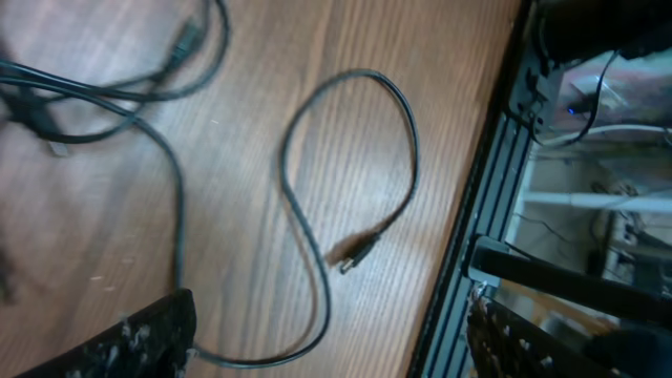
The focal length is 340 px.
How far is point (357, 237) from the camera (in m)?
0.305
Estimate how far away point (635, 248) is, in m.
1.881
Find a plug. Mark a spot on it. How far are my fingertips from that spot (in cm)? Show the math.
Where the fingertips would meet: at (334, 310), depth ~ 9.5 cm
Plug: at (360, 248), depth ~ 29.9 cm
Ahead = object depth - fingertip depth = 29.9 - 9.5 = 20.4 cm
Right of the fingertips ~ 2.1 cm
Down from the fingertips ~ 1.8 cm
Straight-line distance = sqrt(ahead**2 + right**2 + down**2) = sqrt(20.4**2 + 2.1**2 + 1.8**2) = 20.6 cm
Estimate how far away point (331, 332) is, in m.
0.299
